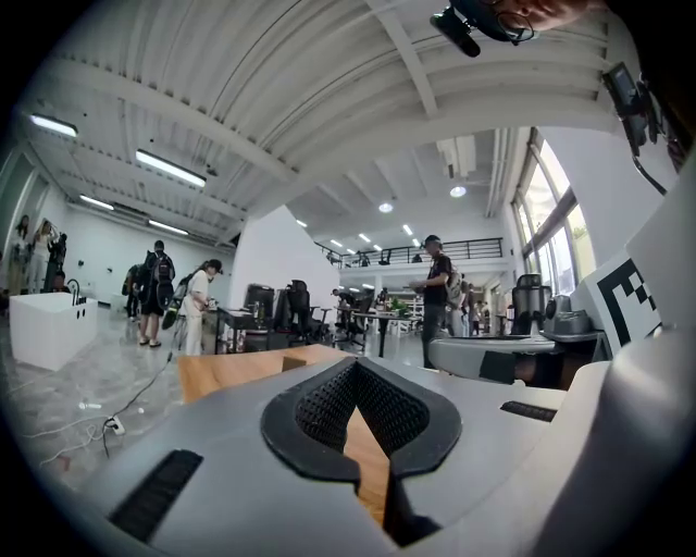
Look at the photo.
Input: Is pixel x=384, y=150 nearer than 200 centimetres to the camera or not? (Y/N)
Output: Y
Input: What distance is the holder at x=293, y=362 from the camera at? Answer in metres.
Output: Approximately 0.477 metres.
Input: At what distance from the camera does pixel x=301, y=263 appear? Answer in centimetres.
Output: Around 462.6 centimetres.
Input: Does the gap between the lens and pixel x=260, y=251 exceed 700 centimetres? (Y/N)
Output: N
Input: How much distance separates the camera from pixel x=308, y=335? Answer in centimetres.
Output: Roughly 256.9 centimetres from the viewpoint.
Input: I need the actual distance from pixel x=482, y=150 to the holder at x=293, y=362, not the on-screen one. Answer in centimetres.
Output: Just about 603.8 centimetres.
